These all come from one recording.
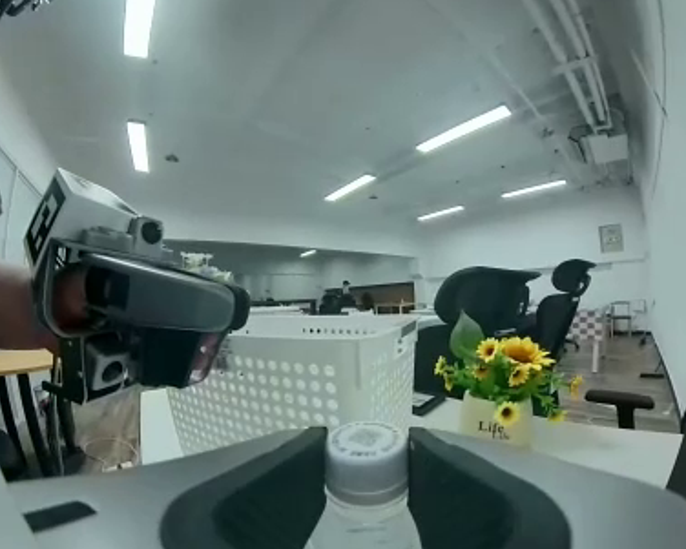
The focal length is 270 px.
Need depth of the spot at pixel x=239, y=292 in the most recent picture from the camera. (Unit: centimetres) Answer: 15 cm
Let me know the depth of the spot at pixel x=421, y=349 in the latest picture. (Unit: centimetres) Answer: 67 cm
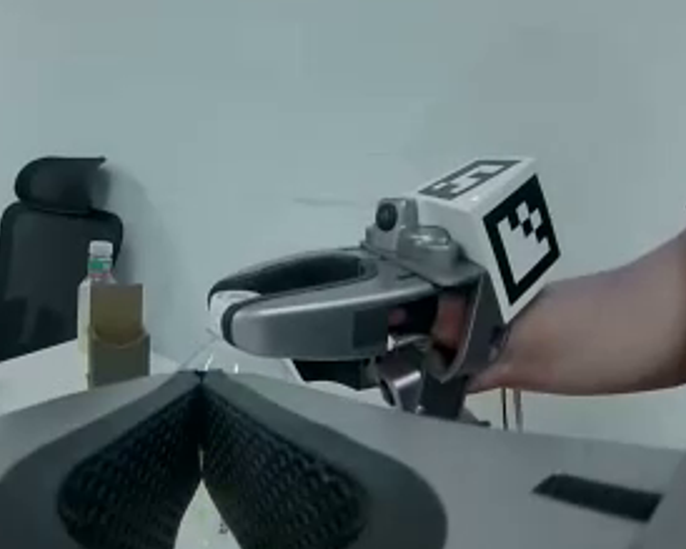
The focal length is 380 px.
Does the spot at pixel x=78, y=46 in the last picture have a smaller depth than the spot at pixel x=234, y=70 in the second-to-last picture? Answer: yes
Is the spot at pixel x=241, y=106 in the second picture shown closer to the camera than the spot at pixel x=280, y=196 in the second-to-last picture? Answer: yes
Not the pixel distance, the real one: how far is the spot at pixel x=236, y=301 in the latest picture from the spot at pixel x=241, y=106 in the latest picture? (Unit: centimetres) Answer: 72 cm
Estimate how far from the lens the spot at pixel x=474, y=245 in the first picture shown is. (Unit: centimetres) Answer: 594 cm
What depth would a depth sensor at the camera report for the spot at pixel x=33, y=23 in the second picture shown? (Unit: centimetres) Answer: 90 cm
